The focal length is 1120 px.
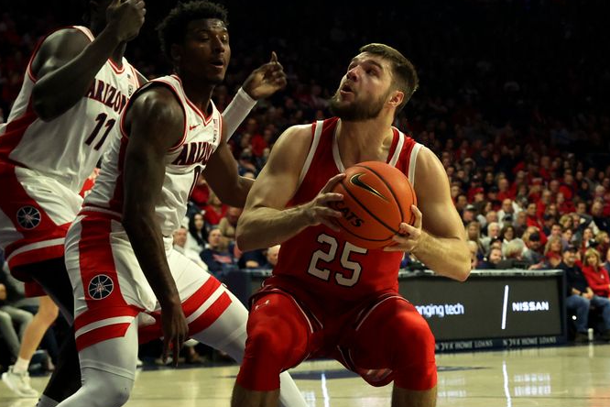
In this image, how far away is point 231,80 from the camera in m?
19.9

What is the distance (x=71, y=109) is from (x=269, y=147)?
12.6 metres

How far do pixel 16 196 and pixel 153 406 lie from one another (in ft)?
11.5

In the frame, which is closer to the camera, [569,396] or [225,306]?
[225,306]

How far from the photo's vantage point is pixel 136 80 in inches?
192

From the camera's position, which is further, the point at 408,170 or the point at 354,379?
the point at 354,379

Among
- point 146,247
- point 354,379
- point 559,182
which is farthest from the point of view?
point 559,182

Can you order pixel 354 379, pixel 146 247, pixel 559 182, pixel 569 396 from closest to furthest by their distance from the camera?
pixel 146 247 → pixel 569 396 → pixel 354 379 → pixel 559 182

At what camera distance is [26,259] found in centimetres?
451

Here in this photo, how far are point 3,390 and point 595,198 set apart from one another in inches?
538

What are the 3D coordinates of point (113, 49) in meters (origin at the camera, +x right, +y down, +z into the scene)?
(-0.72, -0.58, 4.21)

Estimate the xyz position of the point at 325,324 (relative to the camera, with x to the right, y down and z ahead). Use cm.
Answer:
(8, 47, 438)

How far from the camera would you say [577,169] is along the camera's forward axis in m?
21.6

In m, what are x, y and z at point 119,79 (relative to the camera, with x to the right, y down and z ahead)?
(-0.78, -0.52, 4.70)

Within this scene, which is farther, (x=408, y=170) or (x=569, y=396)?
(x=569, y=396)

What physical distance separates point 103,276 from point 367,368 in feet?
3.54

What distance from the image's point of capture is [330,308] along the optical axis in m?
4.42

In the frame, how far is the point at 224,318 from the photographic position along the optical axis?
440 centimetres

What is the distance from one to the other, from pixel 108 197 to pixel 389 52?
4.30 ft

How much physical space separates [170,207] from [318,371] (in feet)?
22.3

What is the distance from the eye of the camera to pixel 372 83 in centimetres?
458

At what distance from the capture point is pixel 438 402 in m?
7.68

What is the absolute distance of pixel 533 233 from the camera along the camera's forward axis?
660 inches
